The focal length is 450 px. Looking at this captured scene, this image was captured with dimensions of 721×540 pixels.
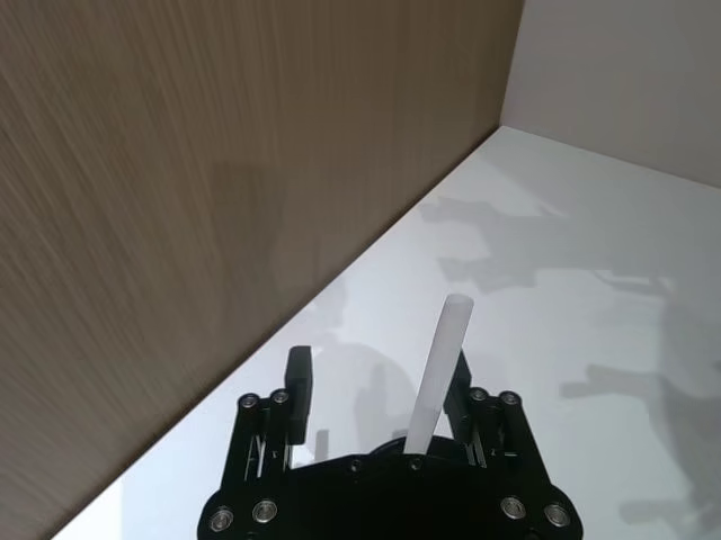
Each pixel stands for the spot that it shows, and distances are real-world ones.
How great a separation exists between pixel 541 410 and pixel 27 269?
348 mm

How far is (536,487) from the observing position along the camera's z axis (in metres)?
0.10

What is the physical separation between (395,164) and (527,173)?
0.23 metres

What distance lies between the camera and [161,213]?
25.5 cm

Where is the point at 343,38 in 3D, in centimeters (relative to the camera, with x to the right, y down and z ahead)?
(-1.3, -16.9, 31.5)

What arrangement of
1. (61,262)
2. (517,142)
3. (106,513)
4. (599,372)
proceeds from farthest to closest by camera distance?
(517,142) → (599,372) → (106,513) → (61,262)

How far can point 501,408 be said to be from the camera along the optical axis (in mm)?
137

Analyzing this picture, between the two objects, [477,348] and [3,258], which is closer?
[3,258]

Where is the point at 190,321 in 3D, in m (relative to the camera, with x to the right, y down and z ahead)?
(-0.120, 0.032, 0.315)

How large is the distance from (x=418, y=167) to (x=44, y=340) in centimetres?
39.7

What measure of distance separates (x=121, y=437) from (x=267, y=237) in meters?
0.17

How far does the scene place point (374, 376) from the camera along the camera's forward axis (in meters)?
0.37

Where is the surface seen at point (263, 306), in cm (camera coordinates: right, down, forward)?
(-8.3, 2.6, 37.8)

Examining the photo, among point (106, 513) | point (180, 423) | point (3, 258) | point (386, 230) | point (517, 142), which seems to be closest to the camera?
point (3, 258)

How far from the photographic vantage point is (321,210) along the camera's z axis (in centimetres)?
38.8

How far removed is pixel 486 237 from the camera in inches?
19.54

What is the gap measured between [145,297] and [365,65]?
0.24 m

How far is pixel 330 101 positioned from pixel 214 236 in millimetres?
134

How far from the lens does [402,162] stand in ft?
1.55

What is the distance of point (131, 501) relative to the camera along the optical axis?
299 millimetres

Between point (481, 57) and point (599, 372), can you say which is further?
point (481, 57)

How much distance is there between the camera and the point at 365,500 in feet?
0.32
